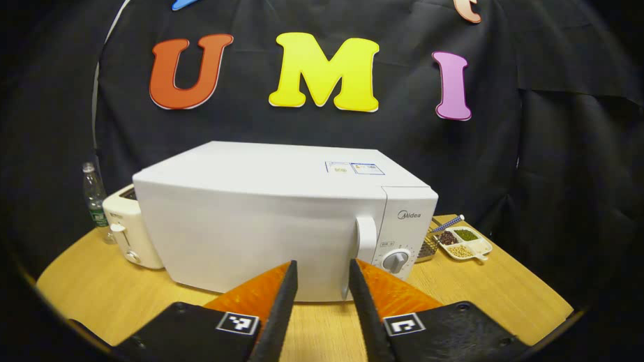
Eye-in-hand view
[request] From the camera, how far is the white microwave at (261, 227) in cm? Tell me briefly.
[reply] That's 24.5 centimetres.
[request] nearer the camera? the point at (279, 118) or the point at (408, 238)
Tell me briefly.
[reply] the point at (408, 238)
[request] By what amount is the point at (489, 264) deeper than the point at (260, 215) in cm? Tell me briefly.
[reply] My estimate is 16.2 centimetres.
